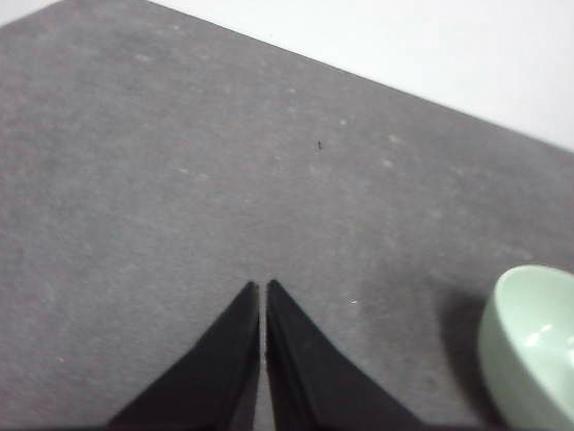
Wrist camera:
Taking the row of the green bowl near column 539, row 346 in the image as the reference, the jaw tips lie above it.
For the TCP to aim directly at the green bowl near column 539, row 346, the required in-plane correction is 178 millimetres to the right and 137 millimetres down.
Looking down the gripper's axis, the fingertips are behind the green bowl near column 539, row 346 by 147 millimetres.
